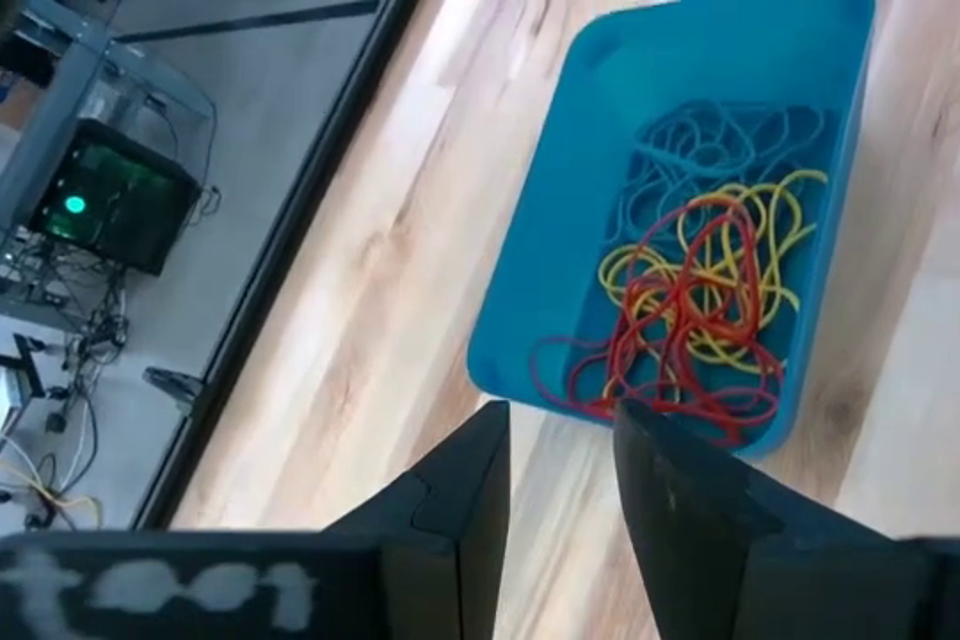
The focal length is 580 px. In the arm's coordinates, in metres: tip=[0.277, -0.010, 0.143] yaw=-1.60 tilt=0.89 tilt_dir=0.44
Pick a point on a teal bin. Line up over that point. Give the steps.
Teal bin: at (749, 59)
Going straight down, the gripper lands at: (730, 508)
Error right in the image: about 0.045 m
Error up in the image: about 0.188 m
Image right, in the arm's axes = (cos(yaw), sin(yaw)) = (cos(-1.60), sin(-1.60)) = (-0.029, -1.000)
Image up, in the arm's axes = (-sin(yaw), cos(yaw)) = (1.000, -0.029)
Move = error right * image right + error up * image up = 0.045 * (-0.029, -1.000) + 0.188 * (1.000, -0.029) = (0.187, -0.050) m
Goal = tip + move = (0.277, -0.010) + (0.187, -0.050) = (0.464, -0.060) m
Length of the move = sqrt(0.187^2 + (-0.050)^2) = 0.194 m
Lined up to begin with (within 0.02 m)? 0.194 >= 0.02, so no
